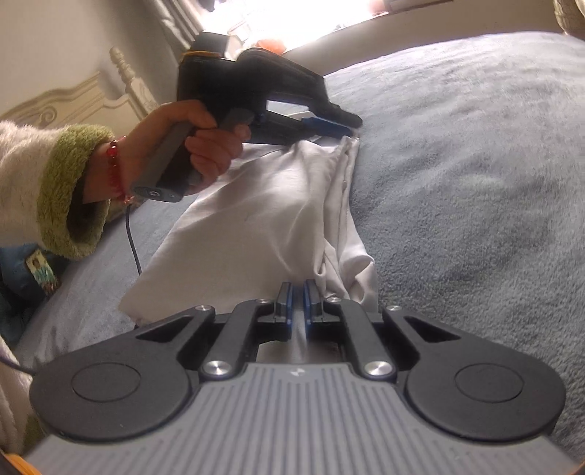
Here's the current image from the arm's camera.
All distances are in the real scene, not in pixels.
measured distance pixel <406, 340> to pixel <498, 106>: 29 centimeters
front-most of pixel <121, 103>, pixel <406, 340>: pixel <406, 340>
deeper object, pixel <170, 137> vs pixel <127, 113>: pixel <127, 113>
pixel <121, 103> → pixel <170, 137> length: 165 centimeters
